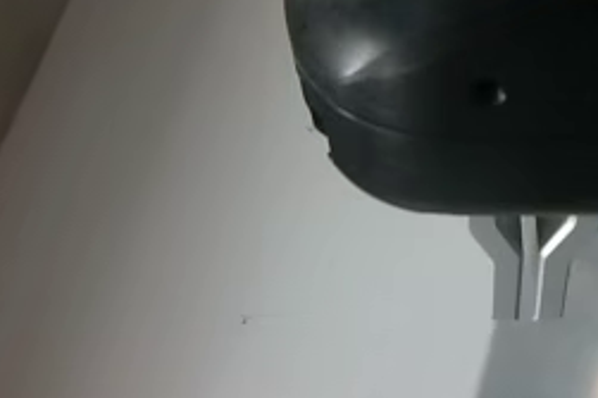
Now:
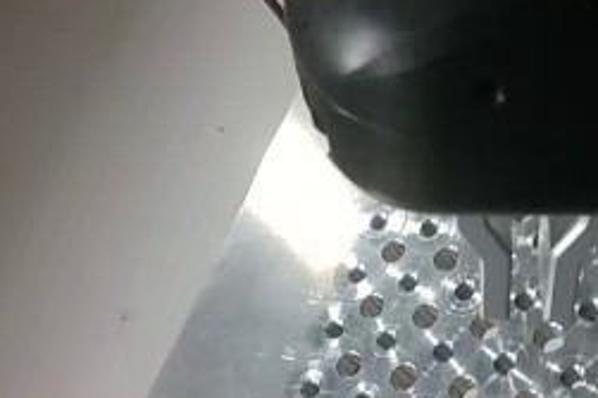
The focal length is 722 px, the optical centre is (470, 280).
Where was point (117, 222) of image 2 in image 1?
[224, 231]
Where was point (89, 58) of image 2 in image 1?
[169, 75]
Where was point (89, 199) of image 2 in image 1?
[193, 211]
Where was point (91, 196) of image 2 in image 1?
[194, 209]
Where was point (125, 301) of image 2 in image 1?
[244, 306]
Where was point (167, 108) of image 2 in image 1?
[254, 115]
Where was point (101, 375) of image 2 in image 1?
[232, 378]
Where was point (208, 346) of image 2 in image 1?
[526, 349]
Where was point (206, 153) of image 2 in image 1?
[299, 155]
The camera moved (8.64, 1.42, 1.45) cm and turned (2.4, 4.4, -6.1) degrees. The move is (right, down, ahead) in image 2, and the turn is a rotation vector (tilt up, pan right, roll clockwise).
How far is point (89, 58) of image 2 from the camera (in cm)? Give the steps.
Match in image 1: (169, 75)
Lens distortion: small
Corrected for the turn = (169, 75) rotated by (-2.4, -4.4, 6.1) degrees = (129, 66)
Parallax in x = 129 - 89 = 40 px
Pixels from centre = 129 - 470 = -341 px
Depth = (focal length * move right - pixels from centre * move ahead) / parallax = (722 * 8.64 - (-341) * 1.45) / 40 = (6238.08 - (-494.45)) / 40 = 6732.53 / 40 = 168.3 cm
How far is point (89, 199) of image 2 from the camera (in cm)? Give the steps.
Match in image 1: (193, 211)
Lens distortion: small
Corrected for the turn = (193, 211) rotated by (-2.4, -4.4, 6.1) degrees = (136, 207)
Parallax in x = 136 - 89 = 47 px
Pixels from centre = 136 - 470 = -334 px
Depth = (focal length * move right - pixels from centre * move ahead) / parallax = (722 * 8.64 - (-334) * 1.45) / 47 = (6238.08 - (-484.3)) / 47 = 6722.38 / 47 = 143.0 cm
